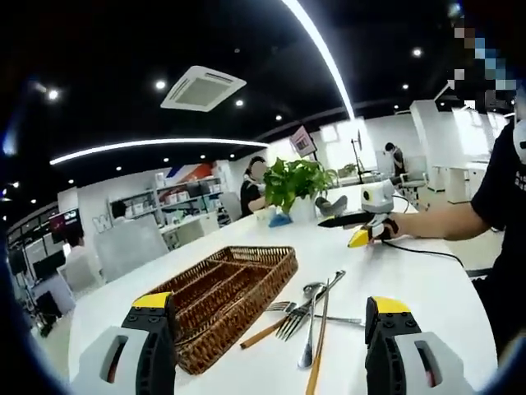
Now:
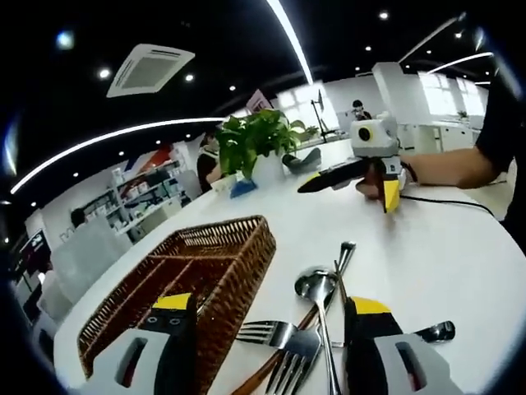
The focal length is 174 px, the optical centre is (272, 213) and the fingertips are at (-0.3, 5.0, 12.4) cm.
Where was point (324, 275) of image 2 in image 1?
[321, 284]
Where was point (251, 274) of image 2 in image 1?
[281, 279]
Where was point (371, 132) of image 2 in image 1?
[370, 195]
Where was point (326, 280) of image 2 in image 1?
[322, 288]
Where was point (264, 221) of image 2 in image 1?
[293, 251]
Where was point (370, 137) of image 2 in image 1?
[369, 198]
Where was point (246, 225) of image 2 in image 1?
[281, 251]
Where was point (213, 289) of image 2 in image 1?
[254, 286]
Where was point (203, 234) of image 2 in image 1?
[249, 252]
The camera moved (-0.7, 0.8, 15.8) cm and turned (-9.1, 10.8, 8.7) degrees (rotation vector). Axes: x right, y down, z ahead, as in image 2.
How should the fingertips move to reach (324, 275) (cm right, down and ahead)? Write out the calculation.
Match in image 1: (321, 284)
Lens distortion: too large to triangulate
Estimated depth: about 17.0 cm
Right of the camera: about 5.5 cm
Down from the camera: about 6.5 cm
Offset = (right, down, depth) - fingertips = (5.5, 6.5, 17.0) - (-0.3, 5.0, 12.4) = (5.8, 1.5, 4.6) cm
Between the fingers? no
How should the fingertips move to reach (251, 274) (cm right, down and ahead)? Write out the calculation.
Match in image 1: (281, 279)
Lens distortion: small
Without the rotation = (281, 279) rotated by (9.1, -10.8, -8.7) degrees = (256, 250)
Disparity in y = 250 - 274 = -24 px
Pixels from centre = 250 - 213 = 37 px
Depth = (focal length * move down - pixels from centre * move ahead) / disparity = (174 * 0.8 - 37 * 15.8) / (-24) = (139.2 - 584.6) / (-24) = -445.4 / (-24) = 18.6 cm
Right of the camera: about -2.3 cm
Down from the camera: about 6.8 cm
Offset = (right, down, depth) - fingertips = (-2.3, 6.8, 18.6) - (-0.3, 5.0, 12.4) = (-2.0, 1.8, 6.2) cm
Between the fingers? no
